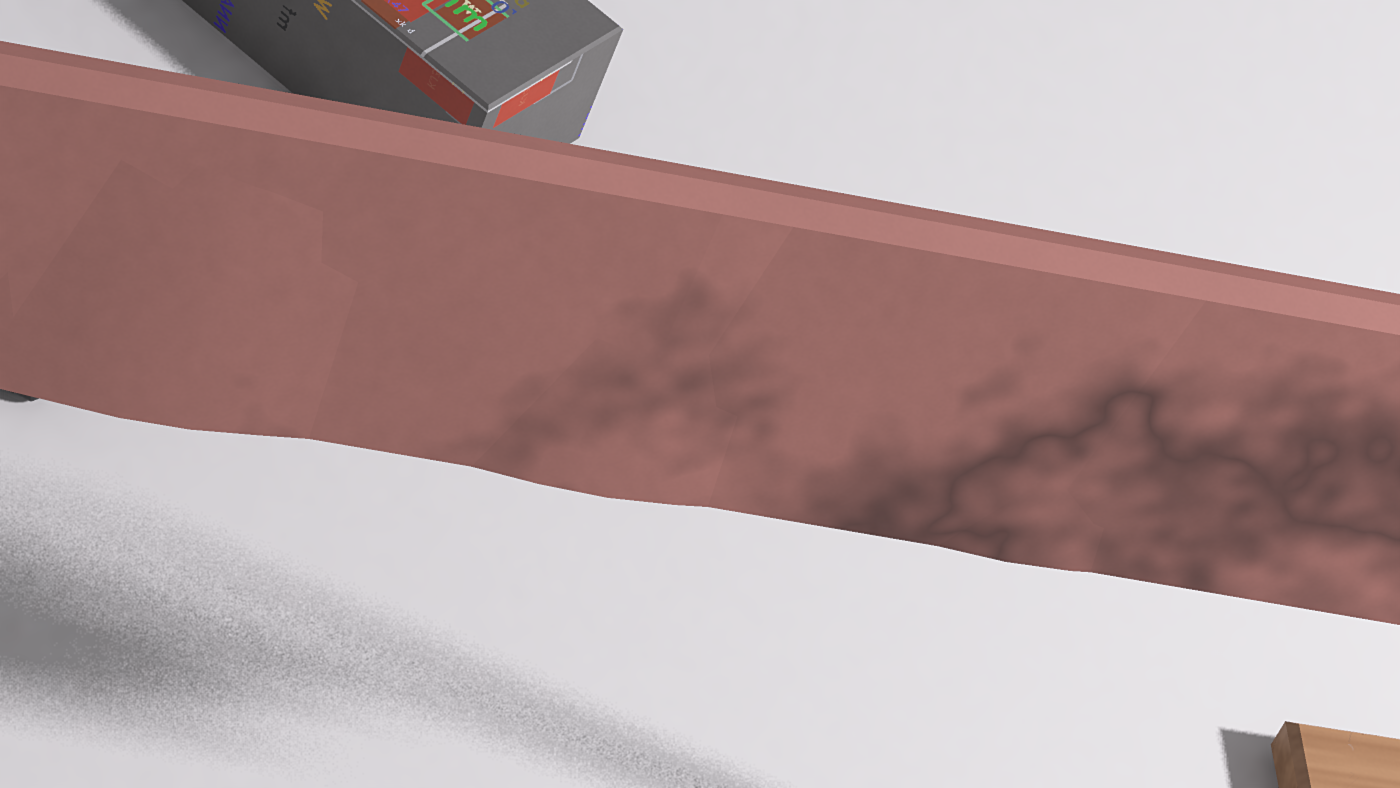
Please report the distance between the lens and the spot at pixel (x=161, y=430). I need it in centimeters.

102.7

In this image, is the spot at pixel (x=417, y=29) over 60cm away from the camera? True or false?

True

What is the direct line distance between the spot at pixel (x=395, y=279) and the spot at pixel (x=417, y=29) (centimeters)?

26.8

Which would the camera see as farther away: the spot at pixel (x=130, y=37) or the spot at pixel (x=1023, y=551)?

spot at pixel (x=130, y=37)

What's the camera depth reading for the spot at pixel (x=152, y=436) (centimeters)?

102.5

